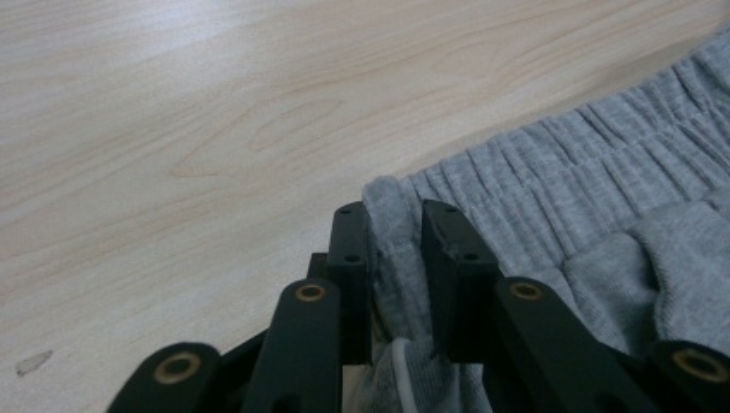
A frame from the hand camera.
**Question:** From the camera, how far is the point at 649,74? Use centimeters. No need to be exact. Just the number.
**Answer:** 15

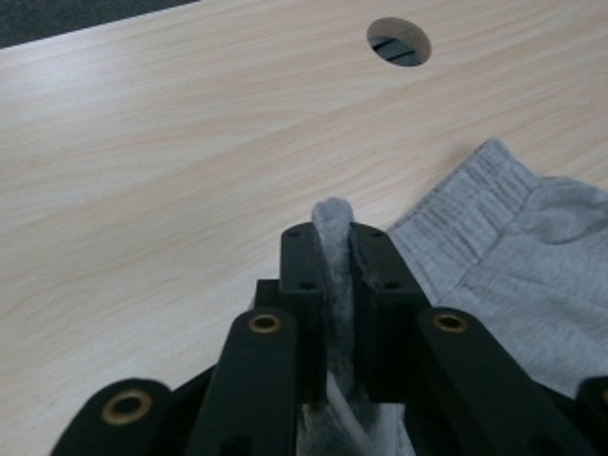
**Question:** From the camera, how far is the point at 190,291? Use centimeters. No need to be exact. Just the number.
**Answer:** 21

